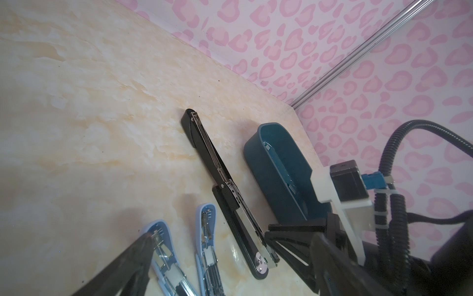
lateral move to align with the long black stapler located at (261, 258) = Right: 0.052 m.
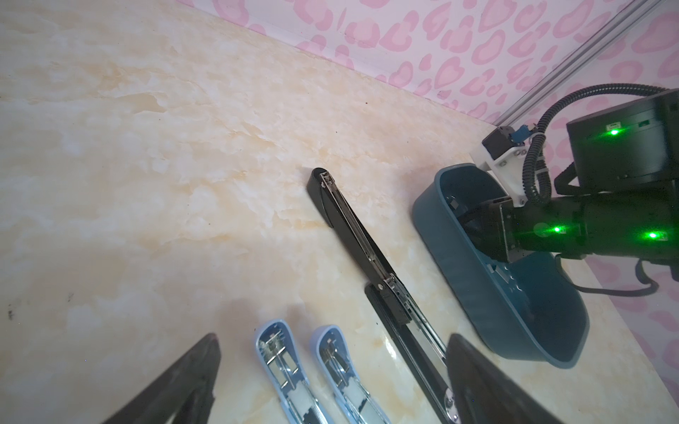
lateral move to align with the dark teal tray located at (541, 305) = Right: 0.308 m.
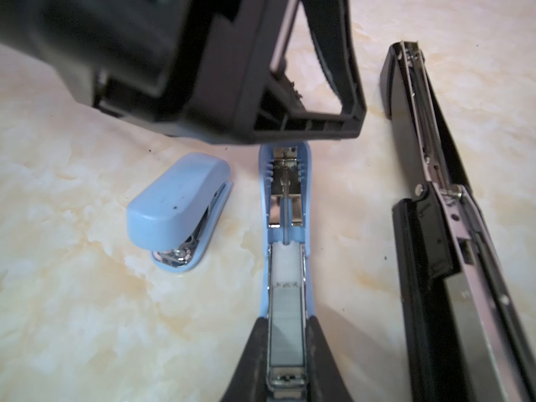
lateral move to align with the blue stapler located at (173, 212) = Left: 0.045 m.
